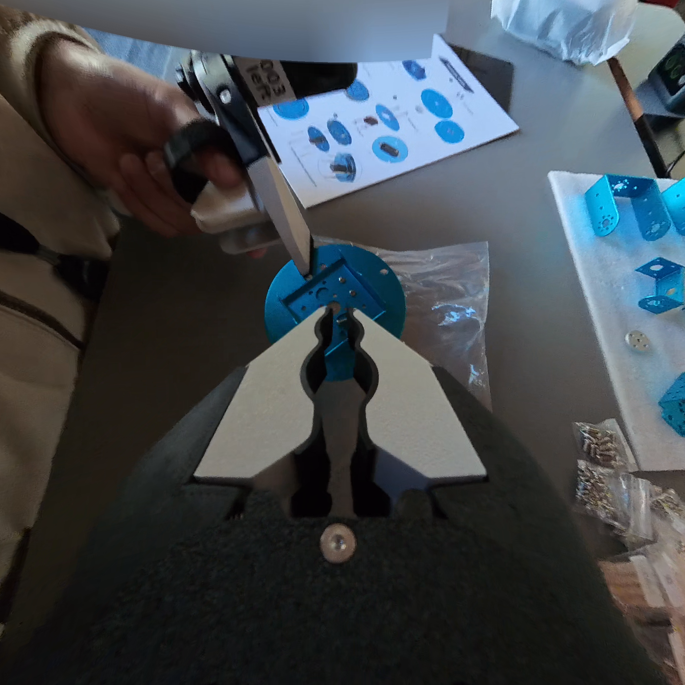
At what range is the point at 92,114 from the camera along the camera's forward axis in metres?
0.182

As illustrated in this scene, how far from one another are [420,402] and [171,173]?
7.15 inches

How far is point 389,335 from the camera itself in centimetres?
11.2

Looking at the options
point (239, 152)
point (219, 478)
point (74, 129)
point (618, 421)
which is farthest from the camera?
point (618, 421)

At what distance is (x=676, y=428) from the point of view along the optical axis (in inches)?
9.63

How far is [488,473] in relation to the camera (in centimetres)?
6.4

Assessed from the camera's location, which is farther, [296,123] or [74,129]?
[296,123]

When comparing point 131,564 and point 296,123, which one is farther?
point 296,123

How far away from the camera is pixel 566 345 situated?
26.6 cm

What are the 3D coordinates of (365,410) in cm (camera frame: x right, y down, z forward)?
(0.6, 1.9, 8.0)

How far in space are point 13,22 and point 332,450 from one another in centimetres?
33.0

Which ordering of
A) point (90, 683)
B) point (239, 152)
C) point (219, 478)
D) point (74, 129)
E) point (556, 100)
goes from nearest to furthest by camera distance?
point (90, 683)
point (219, 478)
point (239, 152)
point (74, 129)
point (556, 100)

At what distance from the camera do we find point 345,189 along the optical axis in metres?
0.298

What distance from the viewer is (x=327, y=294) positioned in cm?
16.5

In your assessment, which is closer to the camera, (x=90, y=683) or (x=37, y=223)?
(x=90, y=683)

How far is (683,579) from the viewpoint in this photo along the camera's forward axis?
19.8 cm

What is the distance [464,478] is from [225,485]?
0.052 meters

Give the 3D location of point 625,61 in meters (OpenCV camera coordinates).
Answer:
(0.411, -0.408, 0.422)

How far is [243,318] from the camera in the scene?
0.244 m

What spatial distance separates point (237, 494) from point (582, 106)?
57.1 centimetres

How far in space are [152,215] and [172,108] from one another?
2.77 inches

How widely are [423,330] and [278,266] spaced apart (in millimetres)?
141

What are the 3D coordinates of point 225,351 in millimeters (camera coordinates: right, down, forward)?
(-93, 7, 234)
